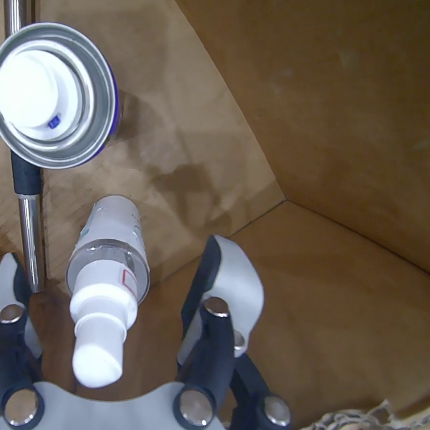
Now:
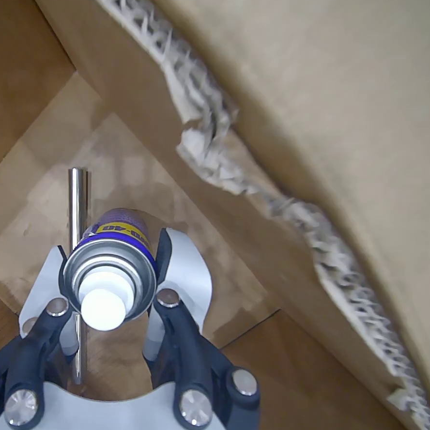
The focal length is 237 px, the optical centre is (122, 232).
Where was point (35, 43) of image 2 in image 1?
out of view
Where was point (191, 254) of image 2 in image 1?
moved
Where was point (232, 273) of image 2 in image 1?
[235, 148]
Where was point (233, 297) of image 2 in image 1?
[232, 181]
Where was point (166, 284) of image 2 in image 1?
moved
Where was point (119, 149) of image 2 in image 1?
out of view
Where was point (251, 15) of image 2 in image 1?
out of view
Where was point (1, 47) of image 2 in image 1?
out of view
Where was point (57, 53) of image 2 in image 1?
out of view
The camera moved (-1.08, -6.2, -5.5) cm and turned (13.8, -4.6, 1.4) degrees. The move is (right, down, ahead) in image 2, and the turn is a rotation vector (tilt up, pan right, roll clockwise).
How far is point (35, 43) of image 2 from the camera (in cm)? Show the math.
Match in image 1: out of view, so can't triangulate
Depth ≈ 13.9 cm
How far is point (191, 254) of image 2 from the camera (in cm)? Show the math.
Match in image 1: it moved, so can't triangulate
Depth ≈ 10.1 cm
